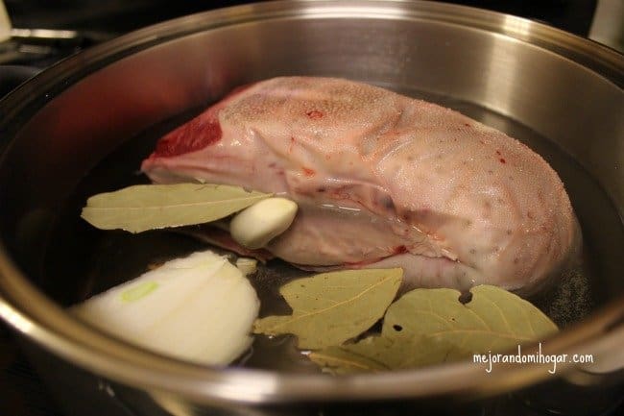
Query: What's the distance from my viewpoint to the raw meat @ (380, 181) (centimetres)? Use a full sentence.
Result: Looking through the camera, the raw meat @ (380, 181) is about 40.8 centimetres away.
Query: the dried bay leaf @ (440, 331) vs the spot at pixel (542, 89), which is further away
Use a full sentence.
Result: Comparing how far the dried bay leaf @ (440, 331) and the spot at pixel (542, 89) are from the camera, the farther is the spot at pixel (542, 89).
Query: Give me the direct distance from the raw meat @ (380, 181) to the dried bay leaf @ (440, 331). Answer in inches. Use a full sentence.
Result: Going straight from the raw meat @ (380, 181) to the dried bay leaf @ (440, 331) covers 3.2 inches.
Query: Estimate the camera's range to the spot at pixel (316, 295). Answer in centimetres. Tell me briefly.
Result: The spot at pixel (316, 295) sits 38.9 centimetres from the camera.
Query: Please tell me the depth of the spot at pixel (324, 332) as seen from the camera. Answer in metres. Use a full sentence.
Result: From the viewpoint of this photo, the spot at pixel (324, 332) is 0.372 metres away.
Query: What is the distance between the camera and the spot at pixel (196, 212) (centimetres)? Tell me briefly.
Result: The spot at pixel (196, 212) sits 42.9 centimetres from the camera.
